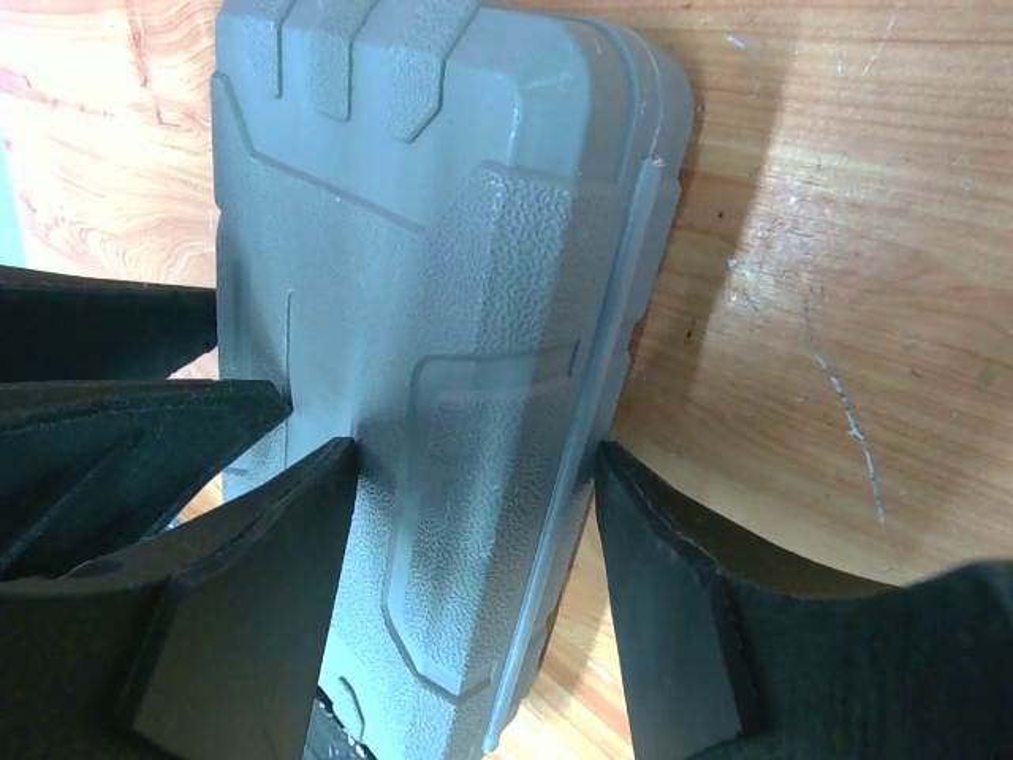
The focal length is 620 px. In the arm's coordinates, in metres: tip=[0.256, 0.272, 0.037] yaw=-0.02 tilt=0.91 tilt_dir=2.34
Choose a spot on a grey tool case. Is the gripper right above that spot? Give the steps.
Grey tool case: at (448, 173)
Going straight down, the gripper lands at: (475, 456)
Offset right in the image ≈ 0.016 m, after correcting for the viewing angle (in raw pixels, the point is left of the landing spot)
Offset up in the image ≈ 0.064 m
Image right, in the arm's axes = (cos(yaw), sin(yaw)) = (cos(-0.02), sin(-0.02)) = (1.000, -0.020)
Image up, in the arm's axes = (-sin(yaw), cos(yaw)) = (0.020, 1.000)
Move = offset right × image right + offset up × image up = 0.016 × (1.000, -0.020) + 0.064 × (0.020, 1.000) = (0.017, 0.064) m
Target = tip + move = (0.256, 0.272) + (0.017, 0.064) = (0.273, 0.336) m
Length of the move = √(0.017² + 0.064²) = 0.066 m
Lined up (within 0.02 m)? 0.066 ≥ 0.02, so no
